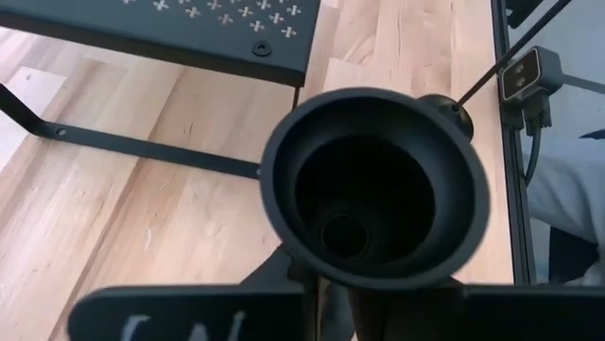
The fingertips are 0.142 metres off the table.
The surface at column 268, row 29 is 0.136 metres above the table.
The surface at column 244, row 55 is 0.136 metres above the table.
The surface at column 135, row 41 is 0.133 metres above the table.
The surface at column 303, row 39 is 0.136 metres above the table.
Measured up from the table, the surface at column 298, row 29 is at 0.136 metres.
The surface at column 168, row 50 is 0.133 metres above the table.
